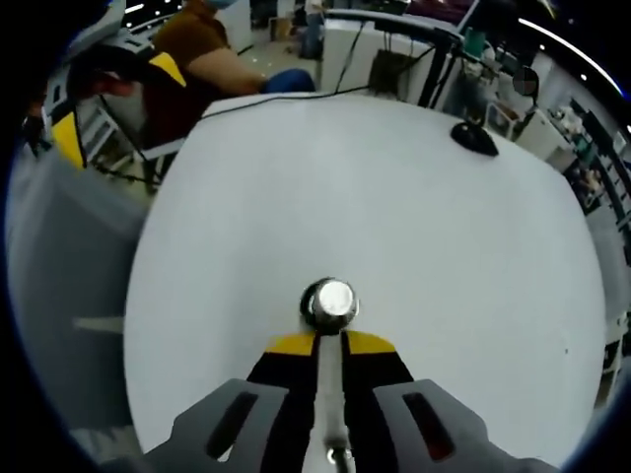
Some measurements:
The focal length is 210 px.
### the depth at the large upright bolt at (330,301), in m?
0.091 metres.

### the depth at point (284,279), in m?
0.158 metres.

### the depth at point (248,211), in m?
0.184 metres.

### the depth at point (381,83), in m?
1.352 metres.

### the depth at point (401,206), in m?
0.194 metres.

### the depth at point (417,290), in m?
0.157 metres.

